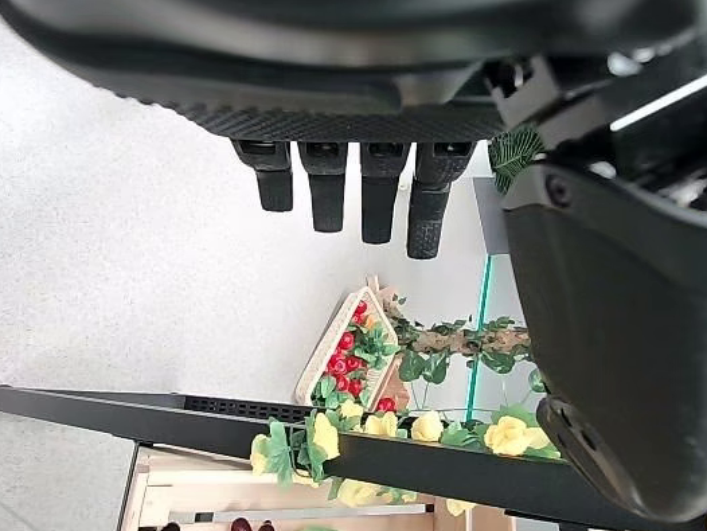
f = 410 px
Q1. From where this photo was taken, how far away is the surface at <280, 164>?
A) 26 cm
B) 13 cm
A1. B

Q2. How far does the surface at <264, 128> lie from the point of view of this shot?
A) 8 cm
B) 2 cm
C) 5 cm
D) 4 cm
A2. A

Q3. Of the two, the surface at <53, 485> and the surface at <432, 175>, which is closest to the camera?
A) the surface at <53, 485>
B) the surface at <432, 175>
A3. B

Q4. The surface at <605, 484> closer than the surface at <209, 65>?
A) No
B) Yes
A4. A

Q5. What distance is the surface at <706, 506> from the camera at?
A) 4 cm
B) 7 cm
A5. B

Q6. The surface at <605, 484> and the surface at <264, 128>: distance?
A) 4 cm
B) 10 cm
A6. B

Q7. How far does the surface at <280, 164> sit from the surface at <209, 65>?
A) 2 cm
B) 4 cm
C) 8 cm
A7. C

